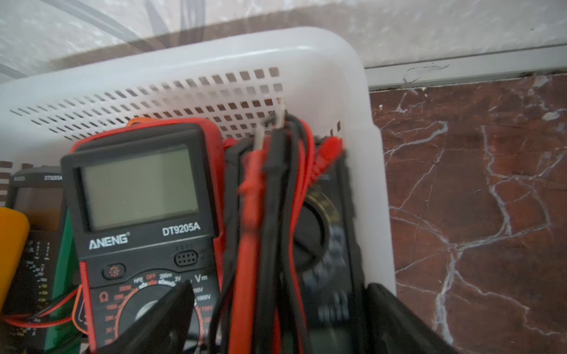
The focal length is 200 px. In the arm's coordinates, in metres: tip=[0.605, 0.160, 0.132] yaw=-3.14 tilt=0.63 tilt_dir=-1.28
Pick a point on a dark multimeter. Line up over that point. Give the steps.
Dark multimeter: pixel (325, 238)
Where the gripper would land: (300, 245)
Error right in the picture ≈ 0.023 m
Error up in the picture ≈ 0.023 m
Picture right, in the arm's axes = (cos(yaw), sin(yaw)) = (cos(-3.14), sin(-3.14)) = (-1.000, -0.002)
Picture up, in the arm's axes = (-sin(yaw), cos(yaw)) = (0.002, -1.000)
Move = error right × picture right + error up × picture up = 0.023 × (-1.000, -0.002) + 0.023 × (0.002, -1.000) = (-0.023, -0.023) m
Target = tip + move = (0.605, 0.160) + (-0.023, -0.023) = (0.582, 0.137) m
Distance to move = √((-0.023)² + (-0.023)²) = 0.033 m
Lined up already (within 0.02 m)? 0.033 ≥ 0.02, so no
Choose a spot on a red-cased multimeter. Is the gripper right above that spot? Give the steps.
Red-cased multimeter: pixel (138, 214)
Where the gripper would land: (300, 245)
Error right in the picture ≈ -0.078 m
Error up in the picture ≈ 0.032 m
Picture right, in the arm's axes = (cos(yaw), sin(yaw)) = (cos(-3.14), sin(-3.14)) = (-1.000, -0.002)
Picture up, in the arm's axes = (-sin(yaw), cos(yaw)) = (0.002, -1.000)
Move = error right × picture right + error up × picture up = -0.078 × (-1.000, -0.002) + 0.032 × (0.002, -1.000) = (0.078, -0.032) m
Target = tip + move = (0.605, 0.160) + (0.078, -0.032) = (0.683, 0.128) m
Distance to move = √(0.078² + (-0.032)²) = 0.084 m
Lined up (within 0.02 m)? 0.084 ≥ 0.02, so no
